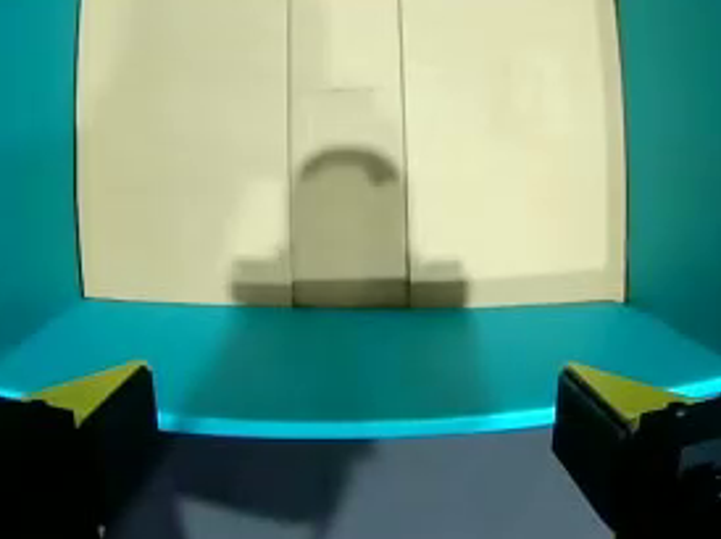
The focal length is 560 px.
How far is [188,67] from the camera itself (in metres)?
0.313

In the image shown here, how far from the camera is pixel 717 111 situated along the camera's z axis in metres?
0.219

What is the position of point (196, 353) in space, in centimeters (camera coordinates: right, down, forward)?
(-8.1, 4.4, 26.9)

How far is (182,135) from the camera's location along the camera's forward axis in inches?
12.64

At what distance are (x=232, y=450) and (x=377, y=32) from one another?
0.289 meters

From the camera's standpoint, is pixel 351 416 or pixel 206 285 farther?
pixel 206 285

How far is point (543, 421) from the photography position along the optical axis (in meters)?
0.209

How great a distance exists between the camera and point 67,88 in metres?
0.307

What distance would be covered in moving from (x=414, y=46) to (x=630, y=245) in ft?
0.612

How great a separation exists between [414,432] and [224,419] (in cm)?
7.3

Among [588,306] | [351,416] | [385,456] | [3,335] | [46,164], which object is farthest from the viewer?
[385,456]

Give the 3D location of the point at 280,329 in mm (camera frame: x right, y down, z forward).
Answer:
(-44, 34, 302)

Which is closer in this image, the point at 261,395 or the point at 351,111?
the point at 261,395

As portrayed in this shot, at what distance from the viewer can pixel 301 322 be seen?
1.032 feet

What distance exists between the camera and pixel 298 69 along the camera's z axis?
31.4 cm

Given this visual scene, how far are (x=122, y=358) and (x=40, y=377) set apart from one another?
1.69 inches

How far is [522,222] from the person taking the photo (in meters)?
0.331

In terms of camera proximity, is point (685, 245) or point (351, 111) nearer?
point (685, 245)

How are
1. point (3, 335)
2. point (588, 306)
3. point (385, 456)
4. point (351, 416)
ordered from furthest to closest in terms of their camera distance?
point (385, 456), point (588, 306), point (3, 335), point (351, 416)

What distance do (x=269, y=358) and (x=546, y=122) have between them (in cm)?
21.2

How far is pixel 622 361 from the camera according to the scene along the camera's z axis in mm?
244

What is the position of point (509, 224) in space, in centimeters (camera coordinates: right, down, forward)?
(9.0, -2.6, 33.1)

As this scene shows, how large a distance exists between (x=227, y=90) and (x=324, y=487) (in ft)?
0.889
